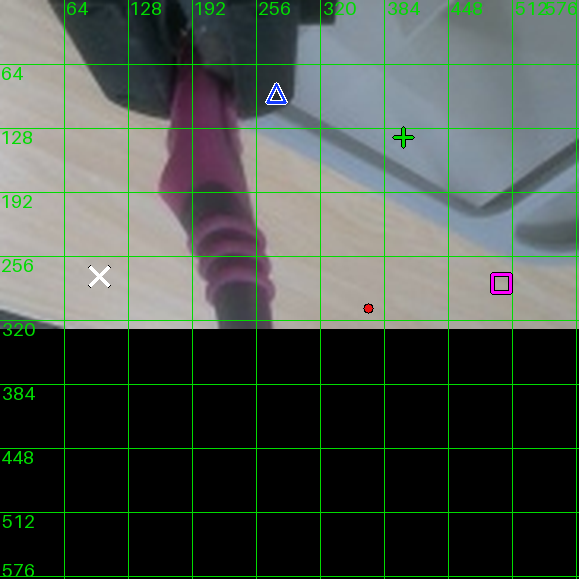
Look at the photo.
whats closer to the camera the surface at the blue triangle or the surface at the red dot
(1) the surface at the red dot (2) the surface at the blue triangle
(2) the surface at the blue triangle

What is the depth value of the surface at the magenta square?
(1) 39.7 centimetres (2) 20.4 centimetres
(1) 39.7 centimetres

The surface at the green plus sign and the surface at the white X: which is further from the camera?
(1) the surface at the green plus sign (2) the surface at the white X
(2) the surface at the white X

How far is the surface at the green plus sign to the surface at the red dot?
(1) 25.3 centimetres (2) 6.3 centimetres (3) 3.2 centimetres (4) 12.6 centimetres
(1) 25.3 centimetres

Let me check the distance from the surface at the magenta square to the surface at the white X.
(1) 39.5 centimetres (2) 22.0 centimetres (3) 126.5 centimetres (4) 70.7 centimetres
(2) 22.0 centimetres

